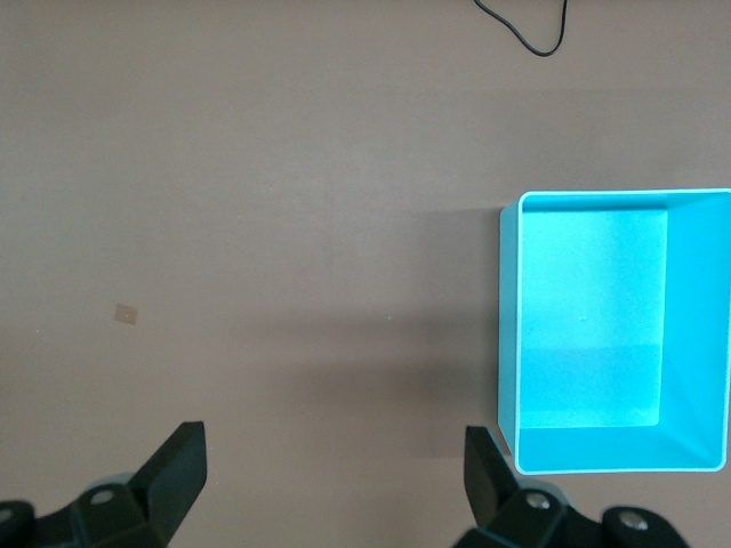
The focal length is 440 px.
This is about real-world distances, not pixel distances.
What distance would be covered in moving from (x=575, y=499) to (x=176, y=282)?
0.617 m

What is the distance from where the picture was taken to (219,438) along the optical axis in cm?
59.9

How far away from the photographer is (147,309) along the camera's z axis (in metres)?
0.587

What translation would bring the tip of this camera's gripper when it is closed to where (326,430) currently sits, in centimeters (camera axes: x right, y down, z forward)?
(-4.6, 15.0, 43.3)

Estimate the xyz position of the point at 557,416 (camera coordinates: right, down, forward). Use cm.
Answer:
(25.6, 19.0, 59.3)

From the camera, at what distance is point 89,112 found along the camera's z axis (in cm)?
56.9

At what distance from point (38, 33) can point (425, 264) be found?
57.9 cm

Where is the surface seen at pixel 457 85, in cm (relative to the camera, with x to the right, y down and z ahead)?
(11.4, -24.5, 56.5)

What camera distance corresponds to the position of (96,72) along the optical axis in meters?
0.566

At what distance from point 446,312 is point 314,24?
1.337ft

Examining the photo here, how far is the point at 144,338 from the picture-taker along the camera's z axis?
590mm

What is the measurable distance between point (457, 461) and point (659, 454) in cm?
24.3

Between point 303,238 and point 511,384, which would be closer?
point 511,384

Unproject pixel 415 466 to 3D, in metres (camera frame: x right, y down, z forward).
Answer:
(0.064, 0.260, 0.600)

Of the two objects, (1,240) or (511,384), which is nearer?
(511,384)

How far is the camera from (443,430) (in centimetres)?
59.6

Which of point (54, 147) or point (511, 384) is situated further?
point (54, 147)

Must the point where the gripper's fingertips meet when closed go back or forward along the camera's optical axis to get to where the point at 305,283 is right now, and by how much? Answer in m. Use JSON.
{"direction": "forward", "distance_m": 0.420}

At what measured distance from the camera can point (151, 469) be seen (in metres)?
0.119

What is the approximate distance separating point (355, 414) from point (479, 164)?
36.9cm

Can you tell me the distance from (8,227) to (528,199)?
0.664 meters

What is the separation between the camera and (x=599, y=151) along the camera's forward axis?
57.0 centimetres

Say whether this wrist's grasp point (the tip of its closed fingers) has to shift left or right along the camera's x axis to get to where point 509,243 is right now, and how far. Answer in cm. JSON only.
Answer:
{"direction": "right", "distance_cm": 17.8}

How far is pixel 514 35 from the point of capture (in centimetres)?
56.0

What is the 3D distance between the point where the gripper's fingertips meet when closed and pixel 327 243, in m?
0.430
